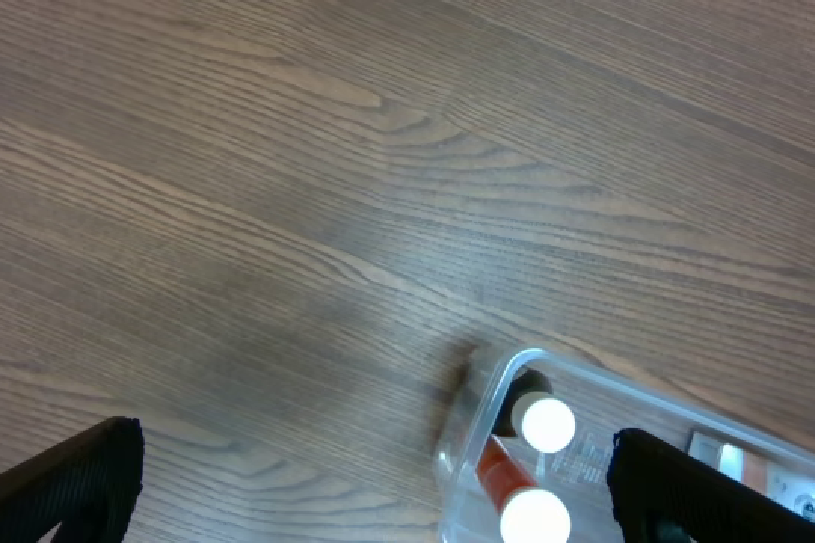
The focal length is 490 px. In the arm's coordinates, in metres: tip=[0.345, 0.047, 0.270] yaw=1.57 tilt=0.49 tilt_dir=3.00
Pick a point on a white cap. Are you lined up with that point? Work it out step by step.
White cap: pixel (535, 518)
Where the gripper would land: (345, 329)
Error right in the picture ~ 0.091 m
Error up in the picture ~ -0.080 m
Picture right, in the arm's axes = (cos(yaw), sin(yaw)) = (cos(1.57), sin(1.57)) = (0.001, 1.000)
Picture up, in the arm's axes = (-sin(yaw), cos(yaw)) = (-1.000, 0.001)
Move = error right * picture right + error up * picture up = 0.091 * (0.001, 1.000) + (-0.080) * (-1.000, 0.001) = (0.080, 0.091) m
Goal = tip + move = (0.345, 0.047) + (0.080, 0.091) = (0.425, 0.138) m
Length of the move = sqrt(0.080**2 + 0.091**2) = 0.121 m
Lined up (within 0.02 m)? 0.121 >= 0.02, so no
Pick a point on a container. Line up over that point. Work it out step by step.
Container: pixel (612, 404)
Where the gripper would land: (345, 329)
Error right in the picture ~ 0.209 m
Error up in the picture ~ -0.059 m
Picture right, in the arm's axes = (cos(yaw), sin(yaw)) = (cos(1.57), sin(1.57)) = (0.001, 1.000)
Picture up, in the arm's axes = (-sin(yaw), cos(yaw)) = (-1.000, 0.001)
Move = error right * picture right + error up * picture up = 0.209 * (0.001, 1.000) + (-0.059) * (-1.000, 0.001) = (0.059, 0.209) m
Goal = tip + move = (0.345, 0.047) + (0.059, 0.209) = (0.404, 0.256) m
Length of the move = sqrt(0.059**2 + 0.209**2) = 0.217 m
Lined up already (within 0.02 m)? 0.217 >= 0.02, so no
